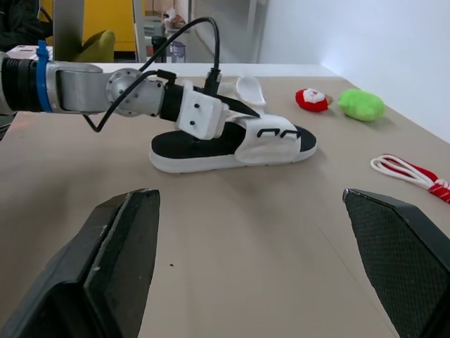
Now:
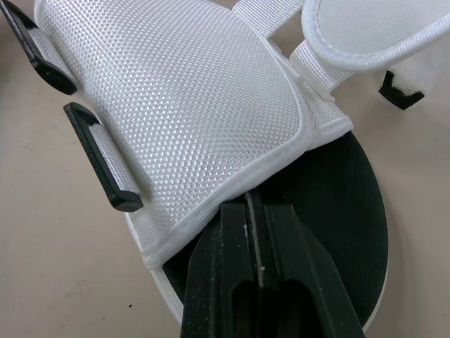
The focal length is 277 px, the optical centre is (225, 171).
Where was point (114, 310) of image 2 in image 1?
out of view
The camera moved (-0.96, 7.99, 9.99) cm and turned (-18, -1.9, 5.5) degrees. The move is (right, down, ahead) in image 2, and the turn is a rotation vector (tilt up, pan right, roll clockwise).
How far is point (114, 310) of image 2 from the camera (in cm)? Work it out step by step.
Match in image 1: out of view, so can't triangulate
Depth by eye: about 10.0 cm
